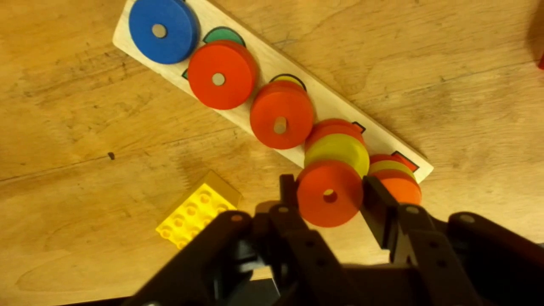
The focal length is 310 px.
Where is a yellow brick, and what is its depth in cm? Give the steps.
Position in the image: (197, 216)
Endpoints: (170, 242), (229, 184)
Apparent size = √((229 - 170)² + (242 - 184)²) = 83 px
Physical size ≈ 6.5 cm
Depth = focal length × physical size / apparent size = 310 × 6.5 / 83 = 24.3 cm
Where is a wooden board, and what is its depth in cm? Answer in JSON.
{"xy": [330, 105], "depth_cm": 19.5}
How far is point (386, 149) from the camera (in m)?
0.21
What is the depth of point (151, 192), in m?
0.25
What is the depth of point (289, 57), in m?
0.19
